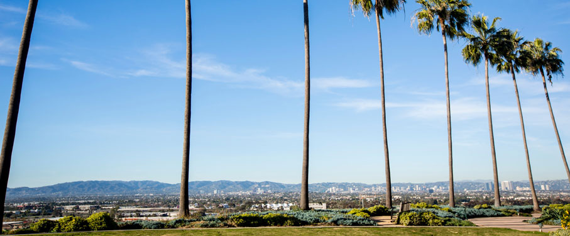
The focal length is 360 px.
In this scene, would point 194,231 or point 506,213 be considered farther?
point 506,213

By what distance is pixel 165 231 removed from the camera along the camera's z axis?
13.3m

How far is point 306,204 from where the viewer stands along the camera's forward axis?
19.6 metres

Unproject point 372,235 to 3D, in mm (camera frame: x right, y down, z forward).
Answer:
(3172, 4236, 12961)

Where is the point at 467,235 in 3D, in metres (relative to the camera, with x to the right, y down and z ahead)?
(6.85, 4.42, 13.51)

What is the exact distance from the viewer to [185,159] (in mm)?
17859

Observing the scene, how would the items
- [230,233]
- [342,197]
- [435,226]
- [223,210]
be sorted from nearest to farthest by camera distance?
[230,233] → [435,226] → [223,210] → [342,197]

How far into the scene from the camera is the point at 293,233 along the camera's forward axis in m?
12.9

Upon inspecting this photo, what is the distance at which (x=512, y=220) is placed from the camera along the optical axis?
813 inches

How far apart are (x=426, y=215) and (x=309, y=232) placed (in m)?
6.45

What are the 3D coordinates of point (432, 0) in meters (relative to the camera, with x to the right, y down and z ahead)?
(11.77, -9.40, 28.77)

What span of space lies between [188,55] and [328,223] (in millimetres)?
11219

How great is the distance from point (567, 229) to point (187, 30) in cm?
1845

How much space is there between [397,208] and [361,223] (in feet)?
27.0

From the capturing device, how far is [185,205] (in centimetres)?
1753

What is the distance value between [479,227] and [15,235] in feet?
59.1

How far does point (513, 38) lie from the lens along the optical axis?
32.8 metres

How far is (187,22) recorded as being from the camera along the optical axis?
1967 cm

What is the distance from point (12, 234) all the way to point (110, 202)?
54.7 meters

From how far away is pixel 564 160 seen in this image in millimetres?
34781

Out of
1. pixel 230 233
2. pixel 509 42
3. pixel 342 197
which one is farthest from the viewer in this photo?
pixel 342 197

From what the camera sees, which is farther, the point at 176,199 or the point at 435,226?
the point at 176,199

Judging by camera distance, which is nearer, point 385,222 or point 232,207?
point 385,222
